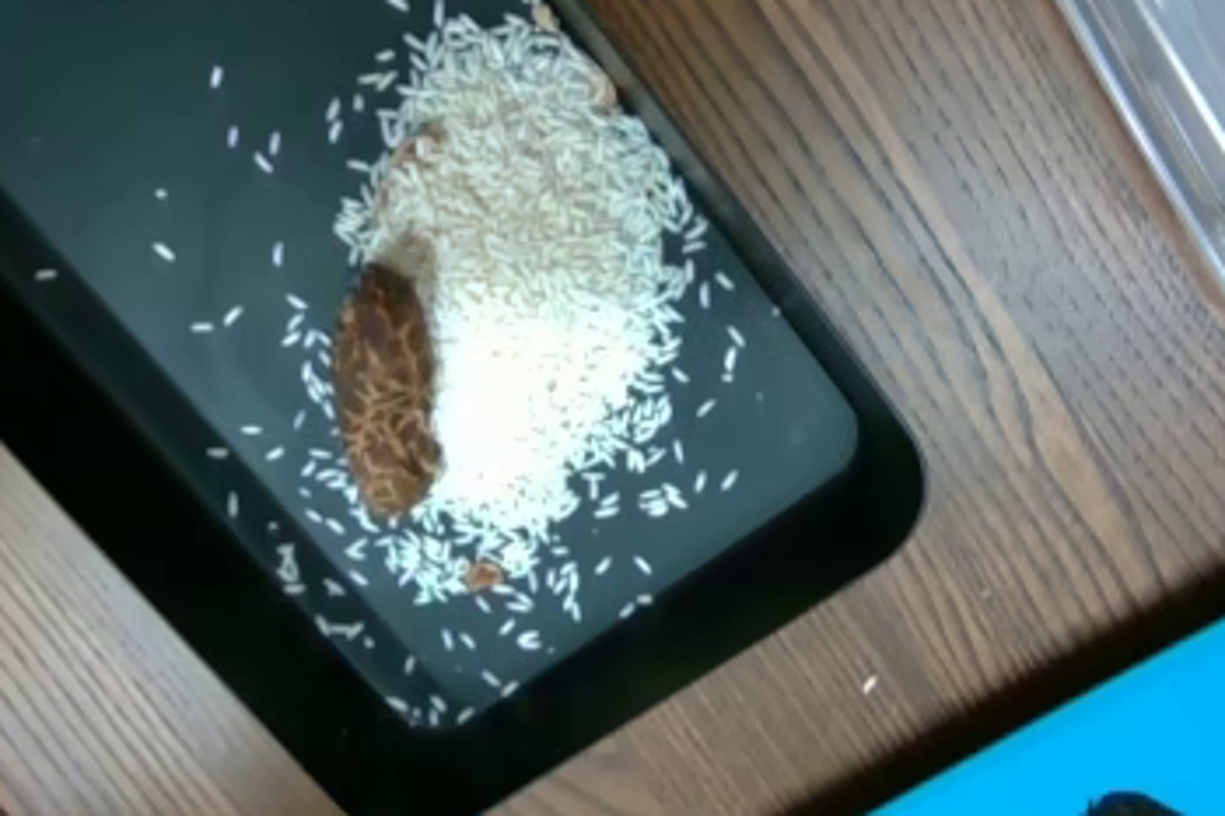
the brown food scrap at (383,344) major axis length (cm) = 6.7
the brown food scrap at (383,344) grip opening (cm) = 2.5
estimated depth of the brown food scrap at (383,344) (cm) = 29.1
